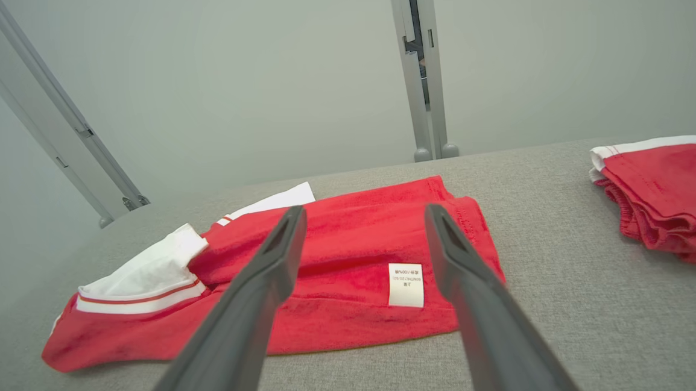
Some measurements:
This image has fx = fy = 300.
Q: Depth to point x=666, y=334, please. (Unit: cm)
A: roughly 17.2 centimeters
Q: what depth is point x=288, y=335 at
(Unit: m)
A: roughly 0.236 meters
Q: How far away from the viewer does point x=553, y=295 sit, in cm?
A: roughly 21.3 centimeters
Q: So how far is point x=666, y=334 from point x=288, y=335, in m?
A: roughly 0.253 meters
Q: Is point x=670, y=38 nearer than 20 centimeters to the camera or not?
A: nope
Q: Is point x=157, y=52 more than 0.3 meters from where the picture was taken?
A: yep
